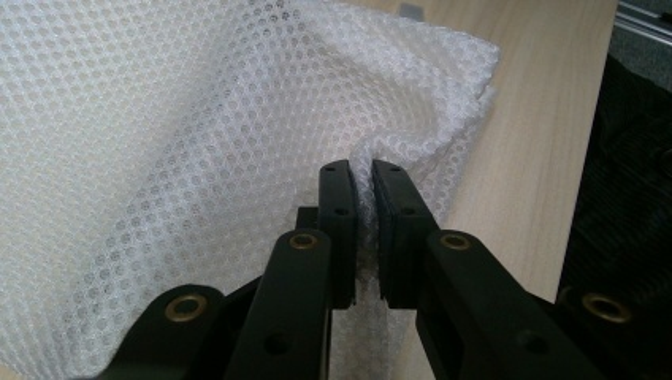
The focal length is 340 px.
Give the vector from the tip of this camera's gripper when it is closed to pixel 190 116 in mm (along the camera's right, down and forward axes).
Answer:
(-58, -31, 1)

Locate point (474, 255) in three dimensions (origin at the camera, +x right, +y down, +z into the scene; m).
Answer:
(0.027, 0.013, 0.065)

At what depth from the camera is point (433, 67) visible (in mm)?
106

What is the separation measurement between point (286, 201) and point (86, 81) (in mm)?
100

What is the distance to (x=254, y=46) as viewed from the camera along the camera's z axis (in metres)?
0.119

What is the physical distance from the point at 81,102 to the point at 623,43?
0.905 metres

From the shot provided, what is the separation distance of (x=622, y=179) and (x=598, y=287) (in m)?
0.053

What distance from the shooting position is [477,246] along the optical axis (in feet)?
0.223

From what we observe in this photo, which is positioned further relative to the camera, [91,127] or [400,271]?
[91,127]

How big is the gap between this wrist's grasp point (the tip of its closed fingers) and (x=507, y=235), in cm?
5.9

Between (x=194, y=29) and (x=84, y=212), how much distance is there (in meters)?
0.082

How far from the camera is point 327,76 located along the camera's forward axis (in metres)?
0.115

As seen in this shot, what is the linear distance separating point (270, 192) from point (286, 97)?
0.108 ft

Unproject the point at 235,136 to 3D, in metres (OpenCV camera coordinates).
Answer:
(-0.031, -0.016, 0.107)

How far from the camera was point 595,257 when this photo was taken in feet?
0.512

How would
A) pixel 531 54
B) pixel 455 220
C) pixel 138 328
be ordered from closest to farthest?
pixel 138 328
pixel 455 220
pixel 531 54

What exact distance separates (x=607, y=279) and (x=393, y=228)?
0.139m

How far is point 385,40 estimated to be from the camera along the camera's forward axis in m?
0.110

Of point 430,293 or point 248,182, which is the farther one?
point 248,182

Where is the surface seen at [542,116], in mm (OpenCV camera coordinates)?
(89, -31, 145)

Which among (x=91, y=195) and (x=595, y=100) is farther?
(x=595, y=100)

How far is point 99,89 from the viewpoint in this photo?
13.4 cm

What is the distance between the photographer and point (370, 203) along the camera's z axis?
0.094m

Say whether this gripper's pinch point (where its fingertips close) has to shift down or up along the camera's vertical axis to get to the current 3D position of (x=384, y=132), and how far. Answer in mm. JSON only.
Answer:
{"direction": "up", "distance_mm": 24}

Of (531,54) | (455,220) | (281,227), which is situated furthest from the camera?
(531,54)

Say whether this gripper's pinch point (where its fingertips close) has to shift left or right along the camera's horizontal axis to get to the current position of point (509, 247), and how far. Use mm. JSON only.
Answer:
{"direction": "right", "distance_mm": 55}

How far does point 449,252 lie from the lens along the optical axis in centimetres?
6.6
